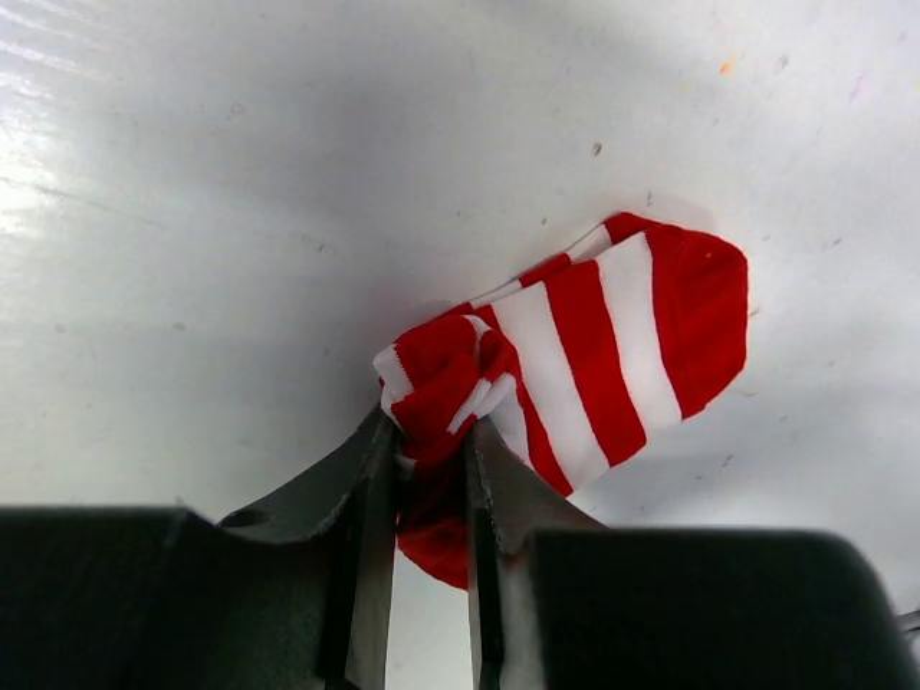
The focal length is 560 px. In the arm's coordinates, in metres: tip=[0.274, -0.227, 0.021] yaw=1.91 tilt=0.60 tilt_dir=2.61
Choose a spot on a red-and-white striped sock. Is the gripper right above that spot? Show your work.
Red-and-white striped sock: pixel (590, 345)
Where the gripper would land: (435, 415)
Gap right in the picture: about 0.051 m
Gap up in the picture: about 0.009 m
Picture right, in the arm's axes = (cos(yaw), sin(yaw)) = (cos(1.91), sin(1.91)) = (-0.333, 0.943)
Picture up, in the arm's axes = (-sin(yaw), cos(yaw)) = (-0.943, -0.333)
Move = gap right * picture right + gap up * picture up = 0.051 * (-0.333, 0.943) + 0.009 * (-0.943, -0.333) = (-0.025, 0.045) m
Target = tip + move = (0.274, -0.227) + (-0.025, 0.045) = (0.249, -0.182) m
Distance to move = sqrt((-0.025)^2 + 0.045^2) = 0.051 m
Lined up (within 0.02 m)? 0.051 >= 0.02, so no
